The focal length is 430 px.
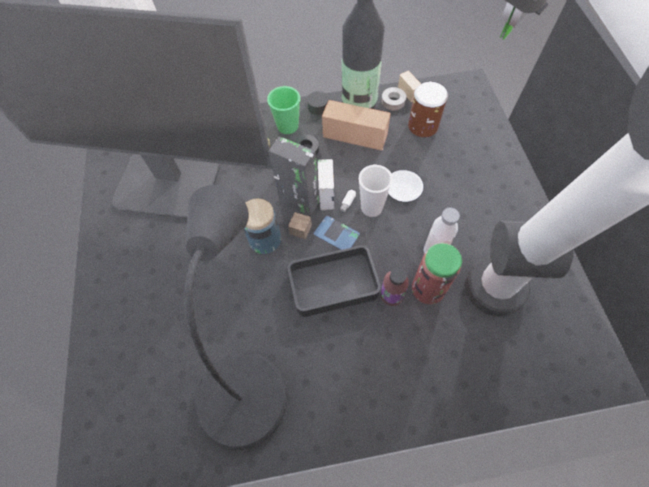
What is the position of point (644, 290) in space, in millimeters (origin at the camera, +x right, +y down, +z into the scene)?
(702, 104, 944)

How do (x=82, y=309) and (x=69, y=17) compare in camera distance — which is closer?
(x=69, y=17)

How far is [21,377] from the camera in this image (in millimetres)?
1495

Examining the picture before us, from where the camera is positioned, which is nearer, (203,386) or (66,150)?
(203,386)

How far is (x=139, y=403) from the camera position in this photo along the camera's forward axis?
78.9 centimetres

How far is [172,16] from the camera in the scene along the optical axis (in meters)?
0.60

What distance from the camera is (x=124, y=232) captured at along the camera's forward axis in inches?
37.58

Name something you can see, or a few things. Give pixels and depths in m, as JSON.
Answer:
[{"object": "block", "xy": [408, 84], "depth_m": 1.079}, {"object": "box", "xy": [326, 184], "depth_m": 0.895}, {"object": "cup", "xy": [283, 101], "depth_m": 1.047}]

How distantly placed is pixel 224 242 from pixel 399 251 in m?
0.46

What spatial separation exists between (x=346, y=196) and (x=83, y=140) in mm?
566

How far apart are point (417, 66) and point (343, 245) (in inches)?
61.16

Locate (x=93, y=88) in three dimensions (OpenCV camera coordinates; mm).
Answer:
(-403, -270, 751)

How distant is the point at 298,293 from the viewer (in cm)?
87.4

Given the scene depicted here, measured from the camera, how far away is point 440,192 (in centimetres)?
97.8

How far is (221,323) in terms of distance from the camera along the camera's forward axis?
854 millimetres

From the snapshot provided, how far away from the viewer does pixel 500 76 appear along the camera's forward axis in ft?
6.83

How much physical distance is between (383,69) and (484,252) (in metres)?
1.51

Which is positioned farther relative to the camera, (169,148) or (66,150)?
(66,150)
